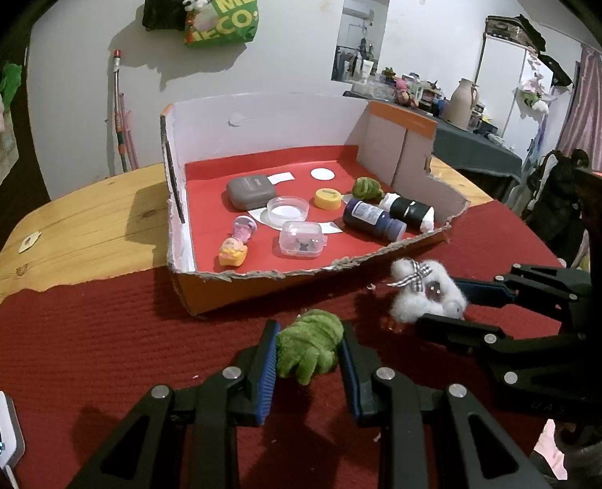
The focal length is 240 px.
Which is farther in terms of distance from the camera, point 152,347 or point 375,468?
point 152,347

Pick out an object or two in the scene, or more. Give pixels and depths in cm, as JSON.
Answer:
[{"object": "green scrunchie", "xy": [310, 344], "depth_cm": 9.7}]

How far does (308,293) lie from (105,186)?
14.85 inches

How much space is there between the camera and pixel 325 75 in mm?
1128

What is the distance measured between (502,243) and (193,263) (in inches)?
15.36

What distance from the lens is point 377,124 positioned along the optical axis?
1.040 ft

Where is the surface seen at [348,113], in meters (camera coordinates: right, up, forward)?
(0.068, 0.195, 0.317)

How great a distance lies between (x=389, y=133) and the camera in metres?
0.301

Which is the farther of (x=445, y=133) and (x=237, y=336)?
(x=445, y=133)

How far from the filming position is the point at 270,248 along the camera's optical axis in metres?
0.202

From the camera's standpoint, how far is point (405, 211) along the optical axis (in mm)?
232

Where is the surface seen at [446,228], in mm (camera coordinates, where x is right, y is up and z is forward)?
(117, 15, 172)

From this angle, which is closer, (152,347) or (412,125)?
(152,347)

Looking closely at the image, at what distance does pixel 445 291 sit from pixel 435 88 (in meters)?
1.650

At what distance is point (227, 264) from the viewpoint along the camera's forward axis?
0.175 m

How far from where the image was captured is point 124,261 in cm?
18.7

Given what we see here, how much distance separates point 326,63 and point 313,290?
1379 mm

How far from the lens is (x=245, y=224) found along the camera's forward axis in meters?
0.203
